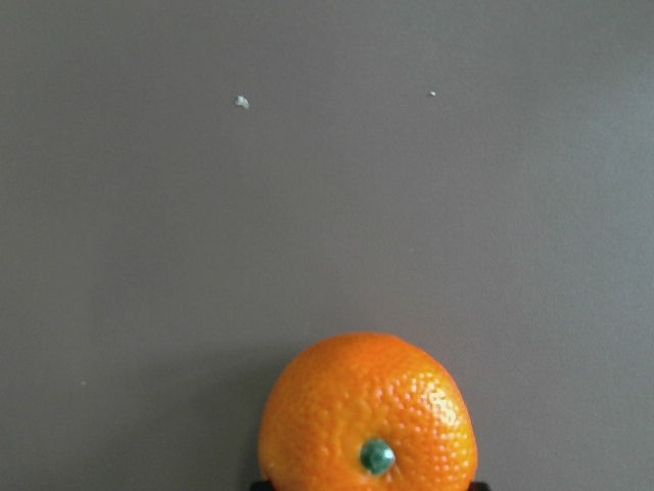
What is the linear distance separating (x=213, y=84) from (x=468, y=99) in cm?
11.3

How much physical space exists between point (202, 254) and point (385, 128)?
0.315ft

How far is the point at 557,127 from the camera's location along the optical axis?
209 millimetres

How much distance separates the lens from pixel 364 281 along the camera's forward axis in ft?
0.66

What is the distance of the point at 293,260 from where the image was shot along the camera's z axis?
20.1 cm

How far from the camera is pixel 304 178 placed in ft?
0.67

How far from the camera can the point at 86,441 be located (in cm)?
19.4

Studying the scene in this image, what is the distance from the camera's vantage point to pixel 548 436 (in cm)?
19.7

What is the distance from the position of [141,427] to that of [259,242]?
90 mm

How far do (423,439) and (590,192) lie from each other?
140 mm

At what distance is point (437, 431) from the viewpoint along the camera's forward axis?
0.13m

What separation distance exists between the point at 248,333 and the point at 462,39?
0.16 m

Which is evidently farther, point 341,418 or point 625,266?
point 625,266

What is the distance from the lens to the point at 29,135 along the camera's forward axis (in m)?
0.20

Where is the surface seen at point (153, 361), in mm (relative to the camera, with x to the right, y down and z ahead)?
(-73, 49, 197)

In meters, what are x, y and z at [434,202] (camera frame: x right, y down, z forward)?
(0.046, -0.018, 0.205)

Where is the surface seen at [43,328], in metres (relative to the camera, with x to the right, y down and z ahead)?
(-0.119, 0.035, 0.197)

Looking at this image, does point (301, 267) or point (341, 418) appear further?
point (301, 267)

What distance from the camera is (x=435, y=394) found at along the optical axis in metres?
0.14

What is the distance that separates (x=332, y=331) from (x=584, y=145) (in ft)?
0.45

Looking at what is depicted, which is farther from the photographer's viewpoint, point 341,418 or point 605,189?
point 605,189
